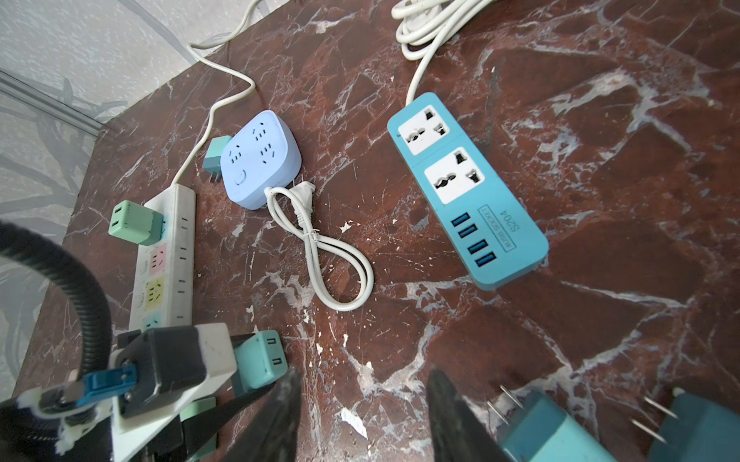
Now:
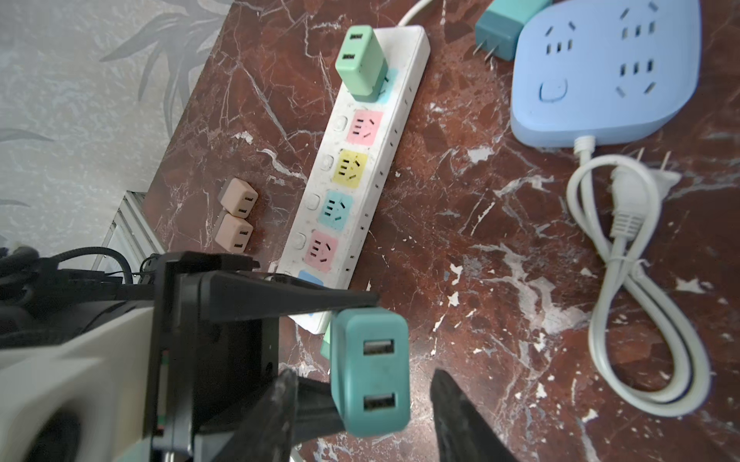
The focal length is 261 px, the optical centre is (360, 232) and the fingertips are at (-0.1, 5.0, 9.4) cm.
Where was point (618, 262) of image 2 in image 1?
[307, 237]
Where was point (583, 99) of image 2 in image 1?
[253, 173]
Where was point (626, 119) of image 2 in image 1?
[272, 171]
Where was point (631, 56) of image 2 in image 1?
[262, 146]
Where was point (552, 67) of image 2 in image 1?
[236, 167]
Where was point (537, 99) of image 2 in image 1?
[236, 185]
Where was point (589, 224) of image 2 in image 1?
[289, 228]
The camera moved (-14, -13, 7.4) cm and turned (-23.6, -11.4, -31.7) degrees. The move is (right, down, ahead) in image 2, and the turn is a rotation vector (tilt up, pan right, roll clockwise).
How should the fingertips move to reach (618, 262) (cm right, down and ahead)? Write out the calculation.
In image 1: (307, 237)
Lens distortion: small
Without the rotation = (307, 237) rotated by (23.6, 11.4, 31.7) degrees = (392, 113)
Shift in x = 392 − 618 = -226 px
Pixels from centre = 392 − 360 = 32 px
Depth = (focal length × move right − pixels from centre × move ahead) ÷ shift = (261 × (-14) − 32 × 7.4) ÷ (-226) = (-3654 − 236.8) ÷ (-226) = -3890.8 ÷ (-226) = 17.2 cm
Right of the camera = (x − centre x) × depth ÷ focal length = (618 − 360) × 17.2 ÷ 261 = 17.0 cm
Down from the camera = (y − centre y) × depth ÷ focal length = (262 − 232) × 17.2 ÷ 261 = 2.0 cm
From the fingertips = (right, down, depth) − fingertips = (17.0, 2.0, 17.2) − (-0.1, 5.0, 9.4) = (17.1, -3.0, 7.8) cm
Between the fingers? no
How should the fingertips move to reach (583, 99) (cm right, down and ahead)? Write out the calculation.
In image 1: (253, 173)
Lens distortion: small
Without the rotation = (253, 173) rotated by (23.6, 11.4, 31.7) degrees = (377, 5)
Shift in x = 377 − 583 = -206 px
Pixels from centre = 377 − 360 = 17 px
Depth = (focal length × move right − pixels from centre × move ahead) ÷ shift = (261 × (-14) − 17 × 7.4) ÷ (-206) = (-3654 − 125.8) ÷ (-206) = -3779.8 ÷ (-206) = 18.3 cm
Right of the camera ≈ 15.7 cm
Down from the camera ≈ -8.8 cm
From the fingertips = (right, down, depth) − fingertips = (15.7, -8.8, 18.3) − (-0.1, 5.0, 9.4) = (15.8, -13.8, 8.9) cm
Between the fingers? no
